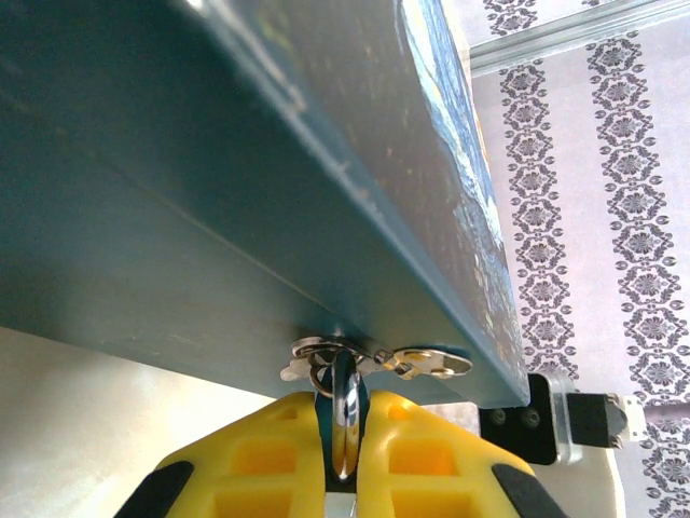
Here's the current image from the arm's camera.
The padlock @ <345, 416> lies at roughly 7.4 cm from the camera.
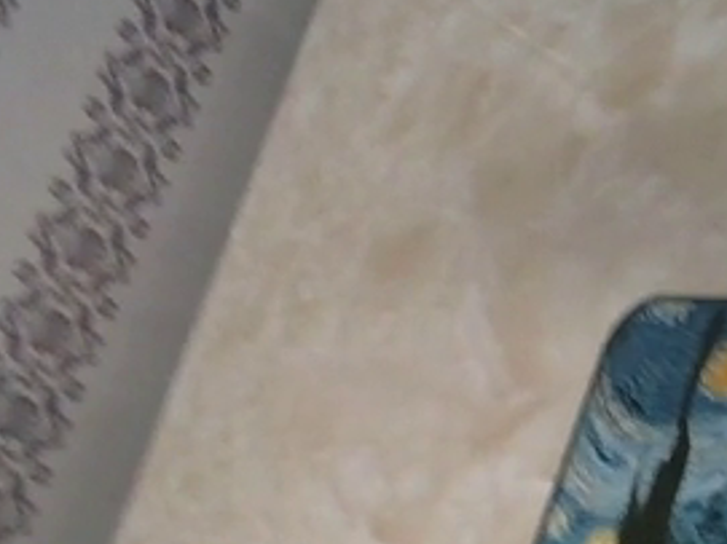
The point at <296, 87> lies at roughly 71.5 cm from the camera.
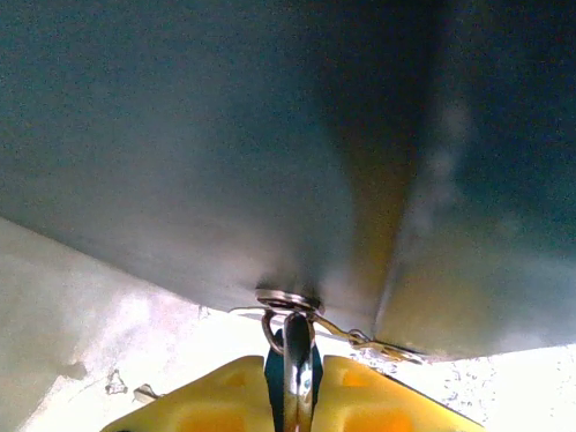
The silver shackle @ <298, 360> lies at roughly 7.4 cm from the camera.
